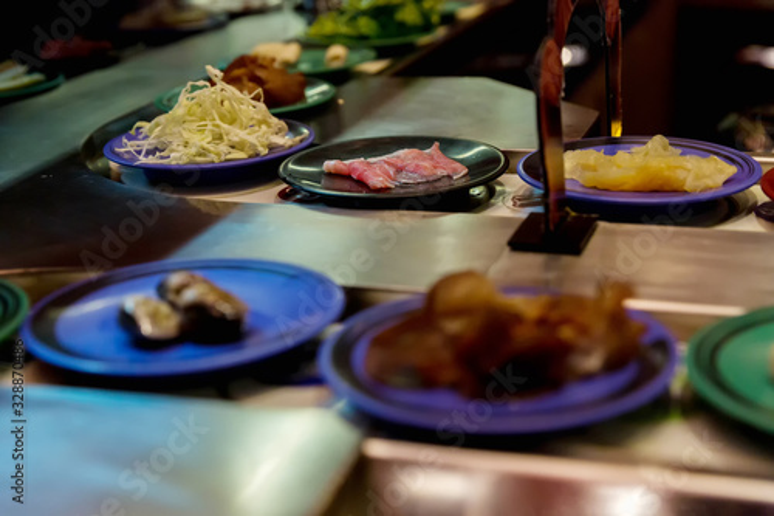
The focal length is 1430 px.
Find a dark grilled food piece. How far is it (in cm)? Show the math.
Location: (205, 307)
Opposite edges: (164, 279), (240, 333)
Apparent size = sqrt((240 - 164)^2 + (333 - 279)^2) = 93 px
Physical size: about 4.4 cm
Distance from the camera = focal length * physical size / apparent size = 1430 * 4.4 / 93 = 67.7 cm
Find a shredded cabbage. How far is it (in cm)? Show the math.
Location: (209, 127)
Opposite edges: (124, 138), (302, 135)
Apparent size = sqrt((302 - 124)^2 + (138 - 135)^2) = 178 px
Physical size: about 12.6 cm
Distance from the camera = focal length * physical size / apparent size = 1430 * 12.6 / 178 = 101.2 cm
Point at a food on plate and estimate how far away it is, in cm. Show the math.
Location: (505, 340)
Opposite edges: (369, 349), (644, 327)
Apparent size = sqrt((644 - 369)^2 + (349 - 327)^2) = 276 px
Physical size: about 12.2 cm
Distance from the camera = focal length * physical size / apparent size = 1430 * 12.2 / 276 = 63.2 cm
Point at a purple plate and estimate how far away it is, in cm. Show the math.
Location: (496, 400)
Opposite edges: (322, 375), (663, 391)
Apparent size = sqrt((663 - 322)^2 + (391 - 375)^2) = 341 px
Physical size: about 14.8 cm
Distance from the camera = focal length * physical size / apparent size = 1430 * 14.8 / 341 = 62.1 cm
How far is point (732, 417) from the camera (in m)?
0.607
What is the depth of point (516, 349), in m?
0.617
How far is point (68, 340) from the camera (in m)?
0.692
